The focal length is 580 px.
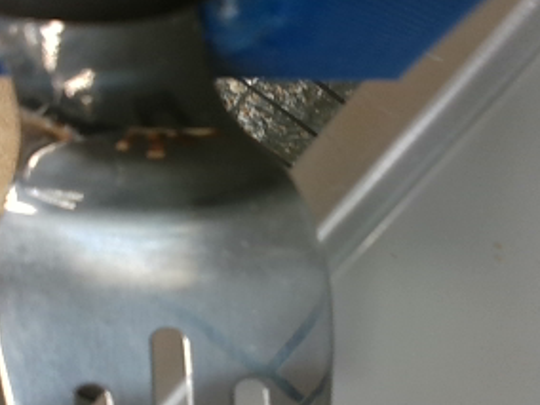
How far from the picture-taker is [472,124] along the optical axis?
127 mm

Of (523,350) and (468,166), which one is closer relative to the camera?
(468,166)

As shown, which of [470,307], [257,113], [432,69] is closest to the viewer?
[432,69]

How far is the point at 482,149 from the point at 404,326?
0.050 meters

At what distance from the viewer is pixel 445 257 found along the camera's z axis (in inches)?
5.55

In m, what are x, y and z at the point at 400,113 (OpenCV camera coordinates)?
(0.029, -0.020, 0.129)

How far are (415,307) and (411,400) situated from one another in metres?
0.032

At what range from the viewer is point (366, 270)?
0.141 m

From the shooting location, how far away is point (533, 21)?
118mm

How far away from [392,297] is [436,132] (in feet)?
0.142

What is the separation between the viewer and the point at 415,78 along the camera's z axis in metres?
0.128

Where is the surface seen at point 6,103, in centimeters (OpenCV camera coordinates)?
(-16.2, -6.1, 35.9)

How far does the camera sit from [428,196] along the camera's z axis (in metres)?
0.133

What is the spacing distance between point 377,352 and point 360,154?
55 mm

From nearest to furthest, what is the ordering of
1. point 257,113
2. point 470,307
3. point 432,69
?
point 432,69 → point 470,307 → point 257,113

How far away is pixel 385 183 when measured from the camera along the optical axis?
13.2 centimetres

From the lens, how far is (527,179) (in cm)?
13.3

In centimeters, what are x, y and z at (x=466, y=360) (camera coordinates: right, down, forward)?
(5.3, 4.2, 15.8)

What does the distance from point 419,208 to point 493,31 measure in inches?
1.61

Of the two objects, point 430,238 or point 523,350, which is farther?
point 523,350

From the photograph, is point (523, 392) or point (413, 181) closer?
point (413, 181)

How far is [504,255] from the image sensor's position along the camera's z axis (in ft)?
0.467

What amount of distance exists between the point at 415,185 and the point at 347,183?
15 mm
